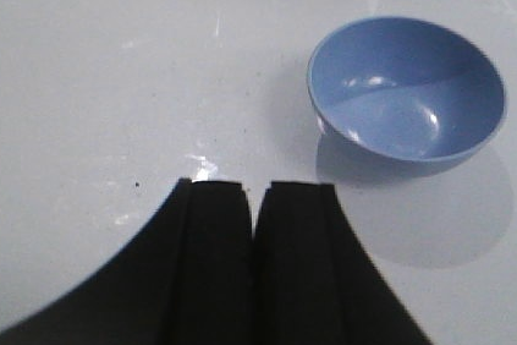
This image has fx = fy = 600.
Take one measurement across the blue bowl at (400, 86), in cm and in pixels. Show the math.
True size ≈ 13.2 cm
Edge pixels: (309, 63), (502, 116)
Size in the image = √((502 - 309)² + (116 - 63)²) = 200 px
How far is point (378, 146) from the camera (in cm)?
43.8
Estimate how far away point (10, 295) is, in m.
0.366
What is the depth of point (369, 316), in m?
0.079
